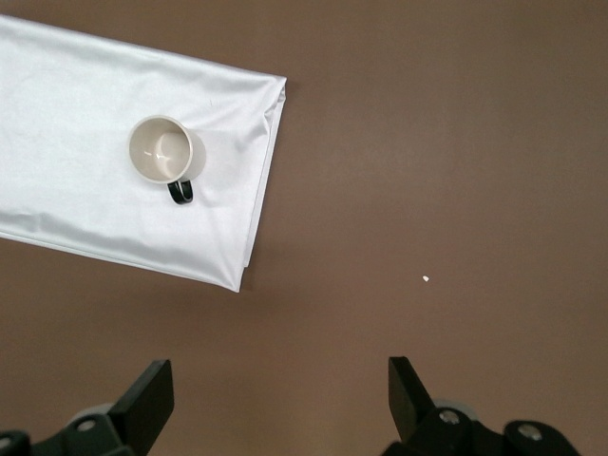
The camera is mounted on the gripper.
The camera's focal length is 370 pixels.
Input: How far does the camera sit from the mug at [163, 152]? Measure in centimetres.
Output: It's 59.7 centimetres away.
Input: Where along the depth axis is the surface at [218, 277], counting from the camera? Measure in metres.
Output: Maybe 0.600 metres.
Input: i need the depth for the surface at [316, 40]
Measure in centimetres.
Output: Estimated at 57.9 centimetres.
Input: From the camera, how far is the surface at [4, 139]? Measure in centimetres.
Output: Close to 59.6 centimetres.
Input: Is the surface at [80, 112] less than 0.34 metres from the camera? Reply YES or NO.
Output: NO
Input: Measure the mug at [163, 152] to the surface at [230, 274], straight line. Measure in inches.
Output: 8.9 inches
